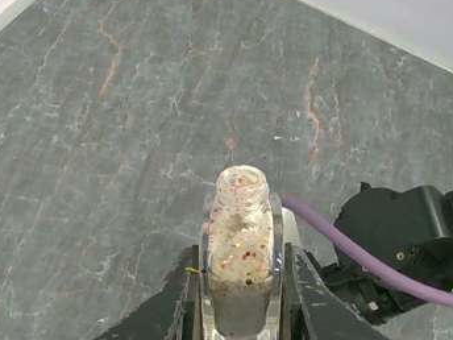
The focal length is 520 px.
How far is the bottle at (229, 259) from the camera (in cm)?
12.2
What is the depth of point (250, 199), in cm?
12.3
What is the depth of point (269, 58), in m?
0.689
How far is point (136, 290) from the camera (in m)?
0.519
